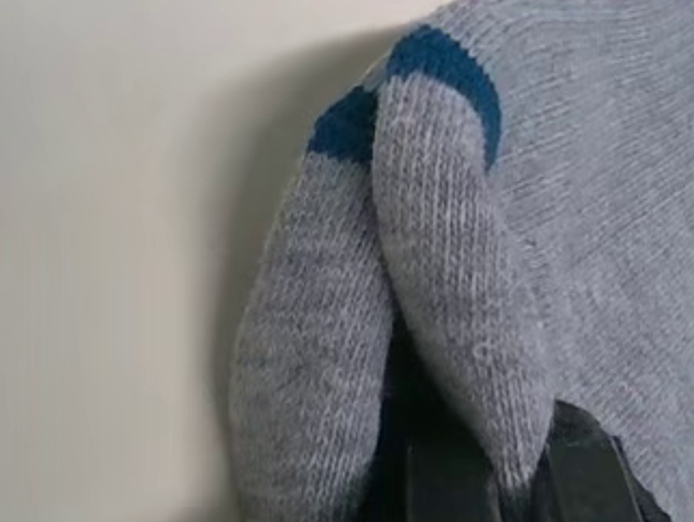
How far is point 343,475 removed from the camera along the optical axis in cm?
7.5

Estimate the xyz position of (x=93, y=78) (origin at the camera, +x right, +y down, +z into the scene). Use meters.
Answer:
(-0.026, -0.019, 0.093)

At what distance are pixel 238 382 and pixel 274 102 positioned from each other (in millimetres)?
38

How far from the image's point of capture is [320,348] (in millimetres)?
77

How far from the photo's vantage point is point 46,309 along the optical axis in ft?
0.273

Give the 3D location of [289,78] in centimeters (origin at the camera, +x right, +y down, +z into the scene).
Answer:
(-0.7, -2.2, 10.9)

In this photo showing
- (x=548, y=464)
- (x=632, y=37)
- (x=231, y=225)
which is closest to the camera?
(x=548, y=464)

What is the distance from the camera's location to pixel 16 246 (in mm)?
83

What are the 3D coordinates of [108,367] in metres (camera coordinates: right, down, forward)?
(-0.023, 0.011, 0.085)

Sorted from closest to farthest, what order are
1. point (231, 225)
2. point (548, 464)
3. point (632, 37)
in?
point (548, 464) → point (231, 225) → point (632, 37)

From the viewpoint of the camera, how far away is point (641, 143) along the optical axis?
0.432 ft

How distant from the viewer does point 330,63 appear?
114 mm

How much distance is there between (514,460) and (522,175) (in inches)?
1.77

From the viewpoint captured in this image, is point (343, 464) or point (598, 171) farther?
point (598, 171)

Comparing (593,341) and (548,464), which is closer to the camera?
(548,464)

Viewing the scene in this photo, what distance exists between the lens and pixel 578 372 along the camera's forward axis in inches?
4.21

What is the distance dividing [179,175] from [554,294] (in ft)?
0.157

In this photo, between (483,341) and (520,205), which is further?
(520,205)

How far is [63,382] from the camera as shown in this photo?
0.271 feet

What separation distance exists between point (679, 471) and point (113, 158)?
0.091 m

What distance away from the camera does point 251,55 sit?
0.350ft

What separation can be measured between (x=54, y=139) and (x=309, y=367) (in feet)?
0.117

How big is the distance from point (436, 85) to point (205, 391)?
39mm
